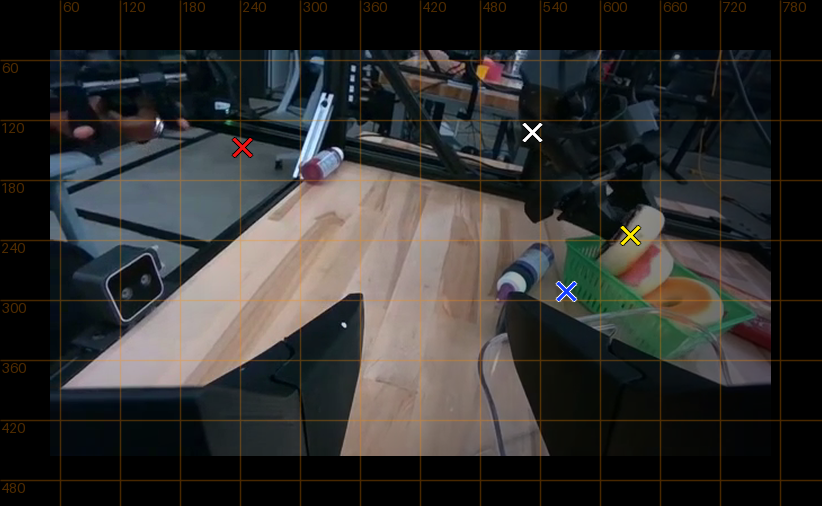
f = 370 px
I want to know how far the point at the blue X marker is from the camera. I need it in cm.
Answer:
Looking through the camera, the point at the blue X marker is about 42.5 centimetres away.
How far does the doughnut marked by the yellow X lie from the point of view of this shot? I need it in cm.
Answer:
In this image, the depth of the doughnut marked by the yellow X is roughly 35.2 centimetres.
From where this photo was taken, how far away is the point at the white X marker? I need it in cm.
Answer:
The z-distance from the camera to the point at the white X marker is 41.6 centimetres.
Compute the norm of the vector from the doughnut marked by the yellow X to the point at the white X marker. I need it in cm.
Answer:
distance from the doughnut marked by the yellow X to the point at the white X marker is roughly 15.4 centimetres
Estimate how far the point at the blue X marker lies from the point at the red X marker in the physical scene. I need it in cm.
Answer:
The vector from the point at the red X marker to the point at the blue X marker has a length of 288.2 centimetres.
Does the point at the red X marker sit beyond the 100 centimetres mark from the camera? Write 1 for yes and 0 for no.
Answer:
1
